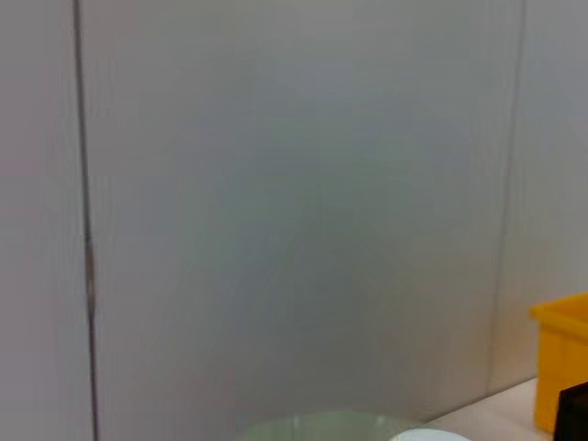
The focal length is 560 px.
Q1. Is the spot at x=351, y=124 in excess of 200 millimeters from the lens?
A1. yep

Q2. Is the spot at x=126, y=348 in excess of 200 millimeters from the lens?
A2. yep

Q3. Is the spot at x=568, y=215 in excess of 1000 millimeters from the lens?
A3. nope

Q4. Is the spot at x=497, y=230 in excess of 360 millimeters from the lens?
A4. yep

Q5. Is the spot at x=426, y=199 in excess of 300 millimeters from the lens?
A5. yep

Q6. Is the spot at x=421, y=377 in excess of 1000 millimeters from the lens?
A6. nope

